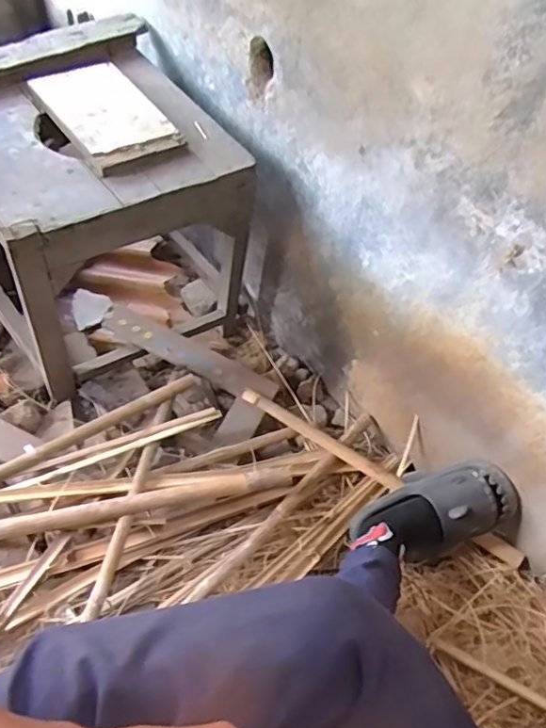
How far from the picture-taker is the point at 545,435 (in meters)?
0.856

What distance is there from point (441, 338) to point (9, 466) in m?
0.757

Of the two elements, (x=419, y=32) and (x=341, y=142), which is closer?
(x=419, y=32)

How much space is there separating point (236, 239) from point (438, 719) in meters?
0.837

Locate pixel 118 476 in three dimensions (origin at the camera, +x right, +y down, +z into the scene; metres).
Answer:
(-0.274, 0.200, 1.022)

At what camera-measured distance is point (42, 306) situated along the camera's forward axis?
101.2cm

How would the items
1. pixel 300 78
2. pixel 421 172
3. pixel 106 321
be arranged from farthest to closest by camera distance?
pixel 106 321
pixel 300 78
pixel 421 172

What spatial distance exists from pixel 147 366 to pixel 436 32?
79.9cm

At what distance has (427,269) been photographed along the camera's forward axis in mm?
903

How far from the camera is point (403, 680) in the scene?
0.623 meters

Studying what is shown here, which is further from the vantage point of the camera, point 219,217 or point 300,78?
point 219,217

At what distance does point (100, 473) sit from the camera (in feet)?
3.367

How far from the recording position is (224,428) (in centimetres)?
115.3

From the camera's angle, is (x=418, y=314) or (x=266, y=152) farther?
(x=266, y=152)

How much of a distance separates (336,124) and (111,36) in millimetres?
524

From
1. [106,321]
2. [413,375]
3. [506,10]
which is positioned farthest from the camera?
[106,321]

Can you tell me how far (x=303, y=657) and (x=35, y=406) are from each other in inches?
33.22

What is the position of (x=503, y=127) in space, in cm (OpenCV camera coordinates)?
(26.9, -27.2, 72.5)

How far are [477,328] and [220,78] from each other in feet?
2.081

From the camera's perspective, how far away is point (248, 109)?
105.1 centimetres

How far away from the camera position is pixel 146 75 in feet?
3.683

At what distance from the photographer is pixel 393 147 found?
86.4 cm

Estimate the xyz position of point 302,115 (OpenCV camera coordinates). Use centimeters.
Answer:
(4.7, -38.4, 97.2)
